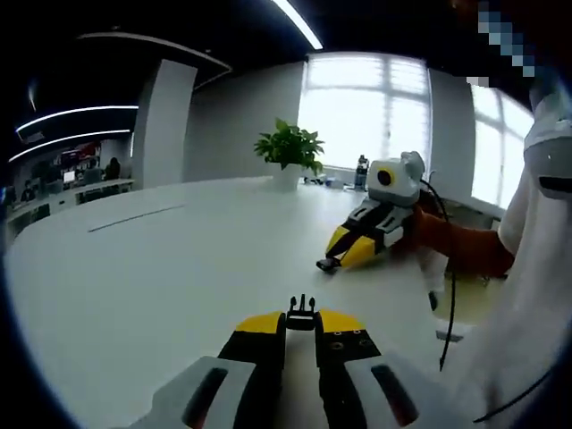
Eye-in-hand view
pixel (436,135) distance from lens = 1.57 metres
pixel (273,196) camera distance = 0.69 metres
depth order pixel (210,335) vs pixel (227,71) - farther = pixel (227,71)
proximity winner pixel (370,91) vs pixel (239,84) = pixel (370,91)
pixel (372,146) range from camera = 2.04 metres
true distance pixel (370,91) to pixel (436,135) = 1.01 metres
